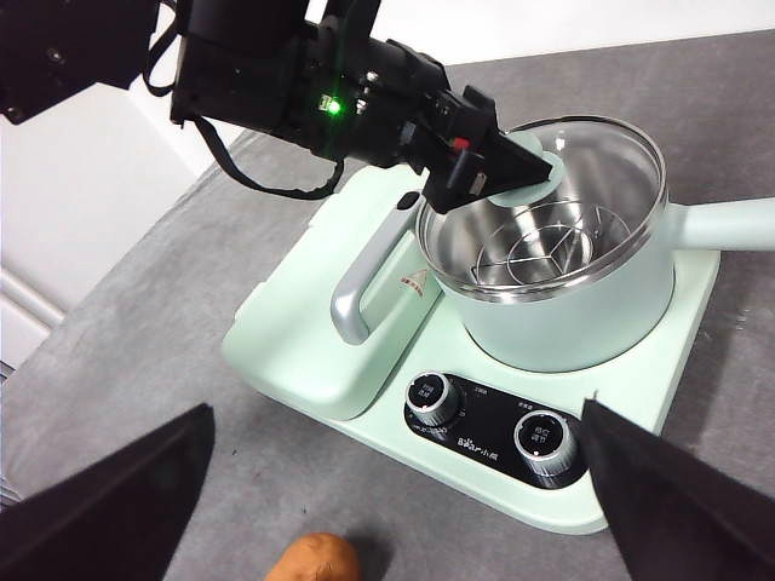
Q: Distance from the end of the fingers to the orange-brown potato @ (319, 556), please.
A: The gap is 291 mm.
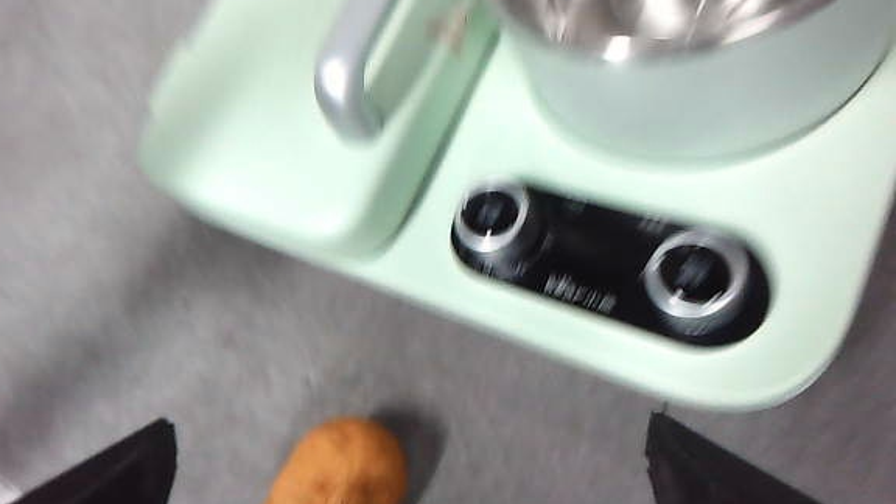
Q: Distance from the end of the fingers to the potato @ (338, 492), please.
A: The gap is 210 mm.
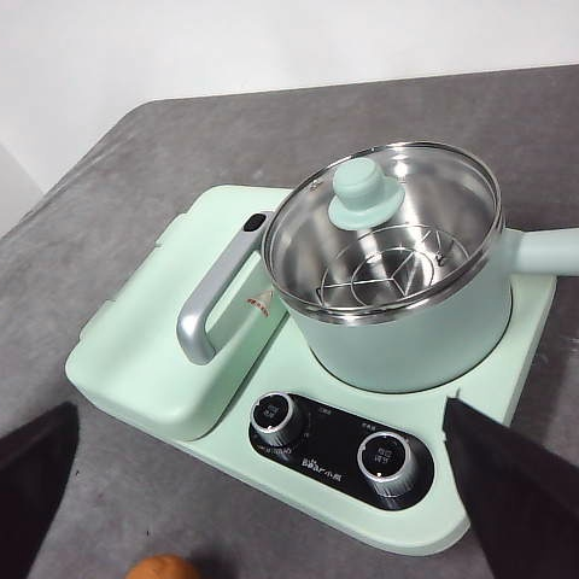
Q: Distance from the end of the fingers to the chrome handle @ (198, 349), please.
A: The gap is 285 mm.
